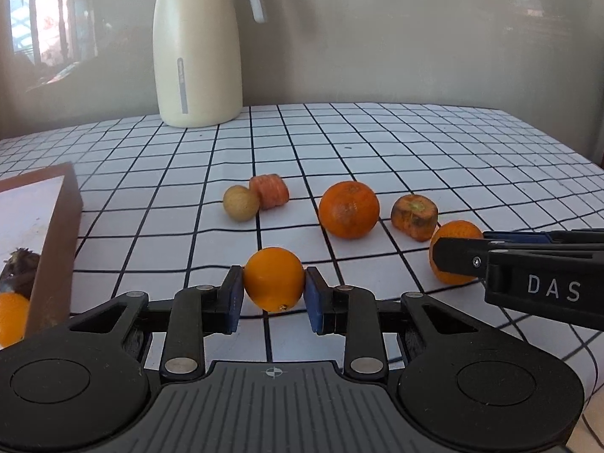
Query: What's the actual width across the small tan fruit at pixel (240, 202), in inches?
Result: Approximately 1.1 inches.
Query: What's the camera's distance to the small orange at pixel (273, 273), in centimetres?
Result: 14.0 centimetres, roughly.
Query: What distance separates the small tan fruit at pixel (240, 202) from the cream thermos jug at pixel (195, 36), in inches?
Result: Estimated: 11.2 inches.
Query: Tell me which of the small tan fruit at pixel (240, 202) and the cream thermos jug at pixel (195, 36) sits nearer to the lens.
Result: The small tan fruit is closer.
